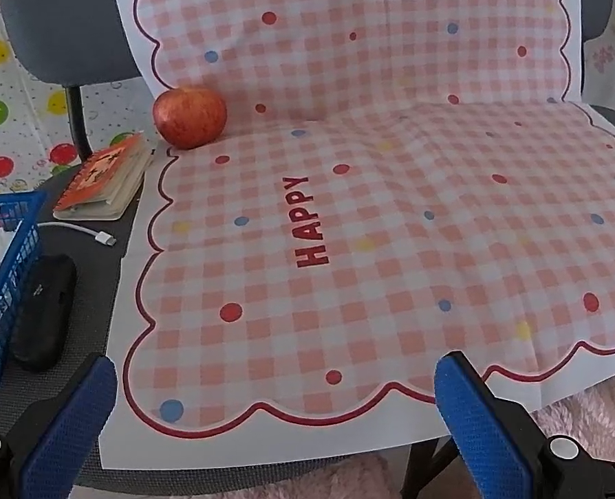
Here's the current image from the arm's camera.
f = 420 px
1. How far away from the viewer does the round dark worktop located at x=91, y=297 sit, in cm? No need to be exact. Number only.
29
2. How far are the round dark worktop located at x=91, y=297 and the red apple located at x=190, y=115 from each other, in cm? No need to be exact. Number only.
22
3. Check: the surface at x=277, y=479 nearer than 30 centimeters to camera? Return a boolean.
True
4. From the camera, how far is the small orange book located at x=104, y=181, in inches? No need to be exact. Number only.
14
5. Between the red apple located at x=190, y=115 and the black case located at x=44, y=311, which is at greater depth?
red apple
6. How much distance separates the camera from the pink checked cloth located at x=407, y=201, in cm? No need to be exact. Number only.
34
